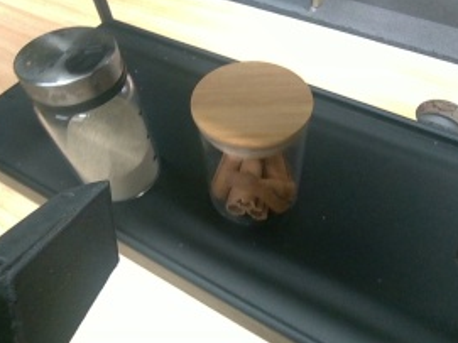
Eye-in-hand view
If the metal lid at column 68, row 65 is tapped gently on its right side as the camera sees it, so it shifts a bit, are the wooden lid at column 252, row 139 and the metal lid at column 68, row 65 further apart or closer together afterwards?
Further apart

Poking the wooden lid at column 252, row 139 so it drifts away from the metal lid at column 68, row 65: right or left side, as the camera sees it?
Left

